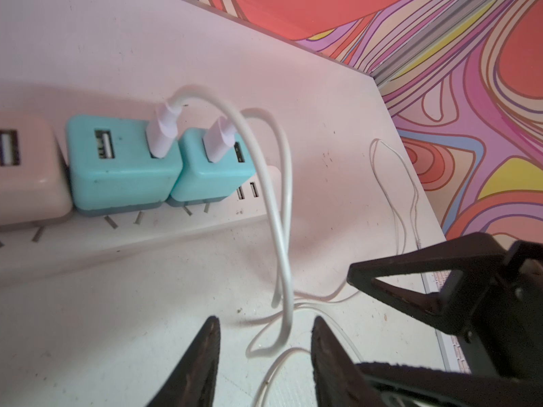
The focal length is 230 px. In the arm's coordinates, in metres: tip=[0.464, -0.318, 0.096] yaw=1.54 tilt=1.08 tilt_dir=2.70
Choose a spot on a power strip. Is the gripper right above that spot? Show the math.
Power strip: at (2, 259)
Going straight down, the gripper lands at: (195, 327)
Offset right in the picture ≈ -0.096 m
Offset up in the picture ≈ 0.024 m
Picture right, in the arm's axes = (cos(yaw), sin(yaw)) = (cos(1.54), sin(1.54)) = (0.031, 1.000)
Picture up, in the arm's axes = (-sin(yaw), cos(yaw)) = (-1.000, 0.031)
Move = offset right * picture right + offset up * picture up = -0.096 * (0.031, 1.000) + 0.024 * (-1.000, 0.031) = (-0.027, -0.095) m
Target = tip + move = (0.464, -0.318) + (-0.027, -0.095) = (0.437, -0.413) m
Distance to move = sqrt((-0.027)^2 + (-0.095)^2) = 0.099 m
Lined up (within 0.02 m)? 0.099 >= 0.02, so no
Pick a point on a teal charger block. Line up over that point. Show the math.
Teal charger block: at (127, 182)
Going straight down, the gripper lands at: (195, 327)
Offset right in the picture ≈ -0.062 m
Offset up in the picture ≈ 0.051 m
Picture right, in the arm's axes = (cos(yaw), sin(yaw)) = (cos(1.54), sin(1.54)) = (0.031, 1.000)
Picture up, in the arm's axes = (-sin(yaw), cos(yaw)) = (-1.000, 0.031)
Move = offset right * picture right + offset up * picture up = -0.062 * (0.031, 1.000) + 0.051 * (-1.000, 0.031) = (-0.053, -0.060) m
Target = tip + move = (0.464, -0.318) + (-0.053, -0.060) = (0.411, -0.378) m
Distance to move = sqrt((-0.053)^2 + (-0.060)^2) = 0.080 m
Lined up before the move (within 0.02 m)? 0.080 >= 0.02, so no
